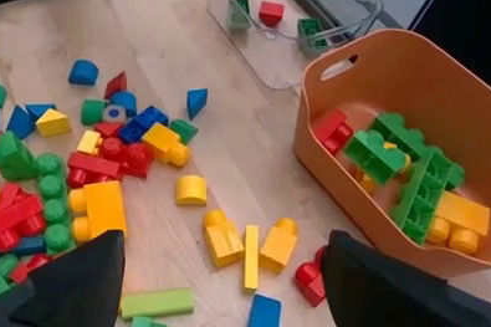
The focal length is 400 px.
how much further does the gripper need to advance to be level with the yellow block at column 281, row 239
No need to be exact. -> 29 cm
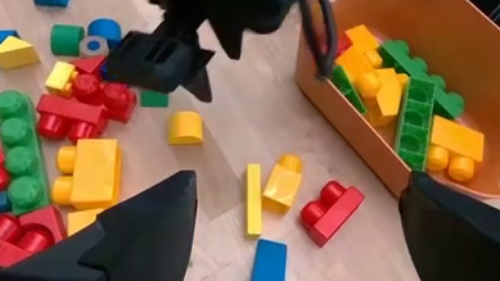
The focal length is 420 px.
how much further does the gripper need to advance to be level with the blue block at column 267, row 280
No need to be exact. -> 21 cm
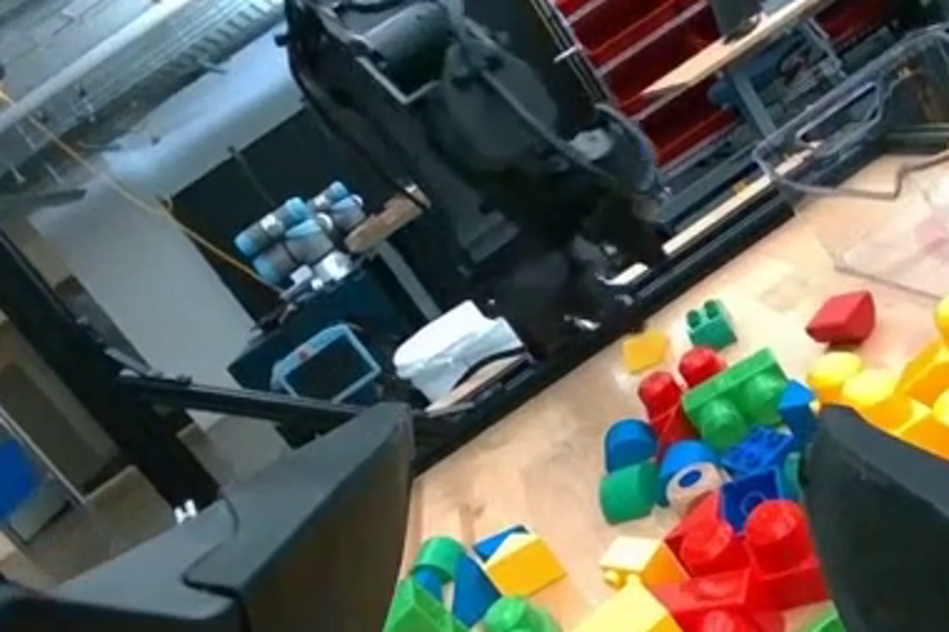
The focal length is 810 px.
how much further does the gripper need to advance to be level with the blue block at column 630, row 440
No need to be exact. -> 35 cm
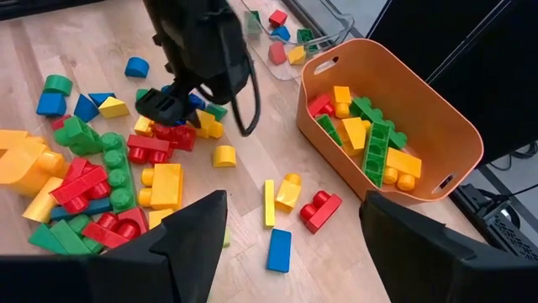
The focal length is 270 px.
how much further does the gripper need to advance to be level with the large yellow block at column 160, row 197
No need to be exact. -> 24 cm
